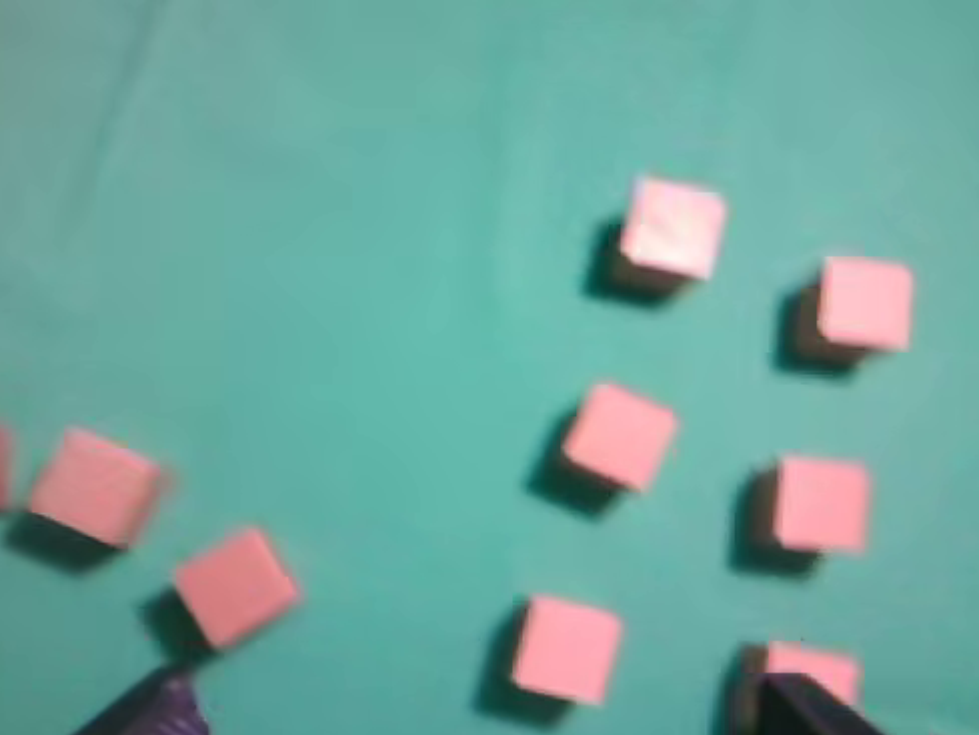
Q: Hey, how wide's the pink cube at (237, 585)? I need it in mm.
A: Around 32 mm across.
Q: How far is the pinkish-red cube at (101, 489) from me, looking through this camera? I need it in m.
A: Depth: 0.326 m.
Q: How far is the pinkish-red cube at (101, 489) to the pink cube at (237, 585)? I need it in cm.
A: Somewhere around 5.5 cm.
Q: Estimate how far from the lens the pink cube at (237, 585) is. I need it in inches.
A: Close to 12.8 in.
